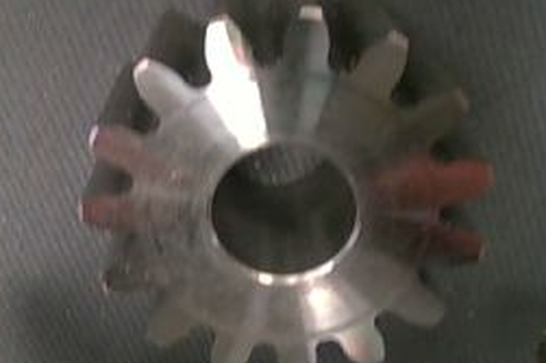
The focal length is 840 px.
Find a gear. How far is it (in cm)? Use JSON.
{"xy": [281, 196], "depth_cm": 10.4}
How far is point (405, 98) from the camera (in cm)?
10.0
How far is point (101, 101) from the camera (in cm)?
10.7
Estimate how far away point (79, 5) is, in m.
0.103
